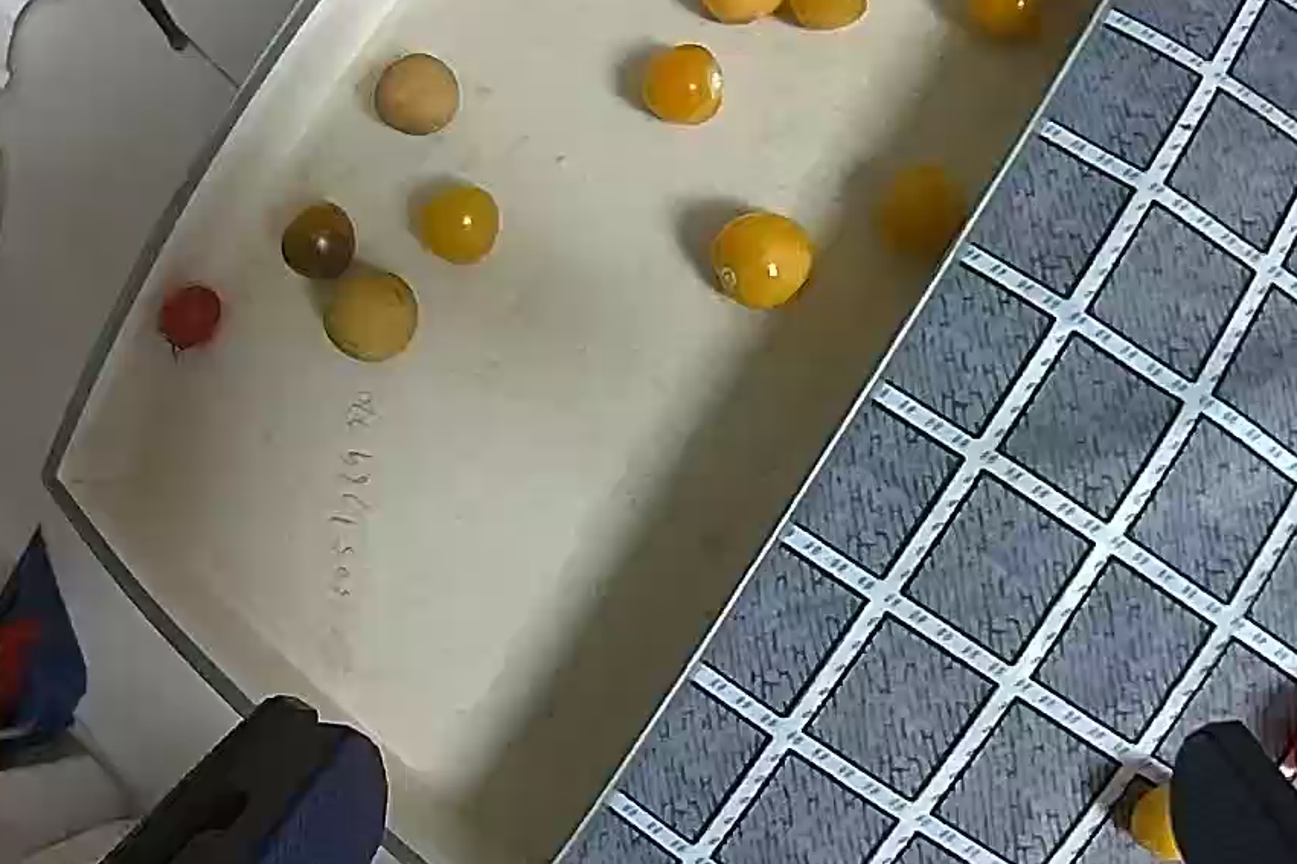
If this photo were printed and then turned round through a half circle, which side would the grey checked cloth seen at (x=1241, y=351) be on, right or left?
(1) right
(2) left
(2) left
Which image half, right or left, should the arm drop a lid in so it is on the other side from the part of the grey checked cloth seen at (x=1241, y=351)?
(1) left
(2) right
(1) left
